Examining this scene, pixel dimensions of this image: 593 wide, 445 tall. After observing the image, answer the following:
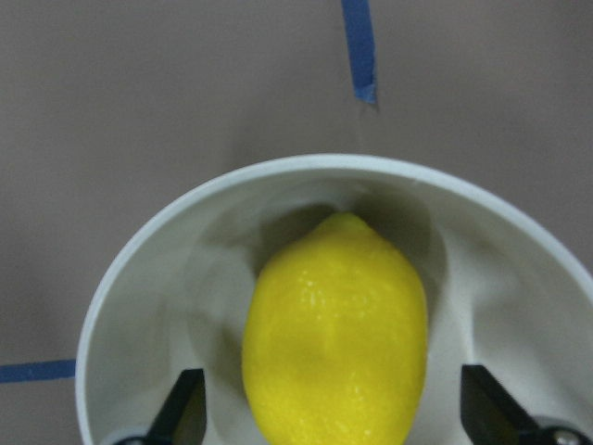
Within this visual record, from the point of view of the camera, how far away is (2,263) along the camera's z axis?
206 mm

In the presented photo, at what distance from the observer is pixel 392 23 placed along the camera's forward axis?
0.157m

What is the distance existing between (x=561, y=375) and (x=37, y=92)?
23.4cm

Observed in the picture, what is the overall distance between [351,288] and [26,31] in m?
0.174

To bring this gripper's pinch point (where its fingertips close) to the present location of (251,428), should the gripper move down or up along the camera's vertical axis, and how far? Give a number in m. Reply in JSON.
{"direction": "down", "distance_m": 0.024}

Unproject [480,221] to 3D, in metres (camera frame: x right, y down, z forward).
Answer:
(0.069, -0.001, 0.164)

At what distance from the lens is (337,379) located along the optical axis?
121 millimetres

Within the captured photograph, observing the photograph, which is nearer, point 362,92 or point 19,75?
point 362,92

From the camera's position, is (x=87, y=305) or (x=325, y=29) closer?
(x=325, y=29)

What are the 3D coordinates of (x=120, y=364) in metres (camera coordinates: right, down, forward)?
(-0.056, 0.045, 0.136)

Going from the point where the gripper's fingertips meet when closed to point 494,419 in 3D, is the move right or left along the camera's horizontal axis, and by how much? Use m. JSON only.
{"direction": "right", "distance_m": 0.043}

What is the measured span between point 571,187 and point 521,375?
7.2 cm

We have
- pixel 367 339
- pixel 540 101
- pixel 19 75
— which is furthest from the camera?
pixel 19 75

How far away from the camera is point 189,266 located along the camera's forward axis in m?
0.155

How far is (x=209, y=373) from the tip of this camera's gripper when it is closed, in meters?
0.047

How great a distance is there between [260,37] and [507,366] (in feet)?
0.518

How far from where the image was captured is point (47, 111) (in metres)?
0.186

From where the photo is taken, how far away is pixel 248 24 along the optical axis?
16.5cm

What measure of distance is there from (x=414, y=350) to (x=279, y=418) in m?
0.046

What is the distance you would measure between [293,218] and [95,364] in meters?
0.082

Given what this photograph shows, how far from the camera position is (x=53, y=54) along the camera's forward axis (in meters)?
0.181

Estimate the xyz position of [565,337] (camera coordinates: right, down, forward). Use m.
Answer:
(0.091, 0.039, 0.146)

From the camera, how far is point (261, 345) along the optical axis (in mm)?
130

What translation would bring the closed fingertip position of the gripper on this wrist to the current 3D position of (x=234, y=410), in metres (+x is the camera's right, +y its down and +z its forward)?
(-0.037, 0.016, 0.010)

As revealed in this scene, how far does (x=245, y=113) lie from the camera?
0.565ft

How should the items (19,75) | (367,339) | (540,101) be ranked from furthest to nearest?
(19,75)
(540,101)
(367,339)

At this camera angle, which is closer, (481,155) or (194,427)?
(194,427)
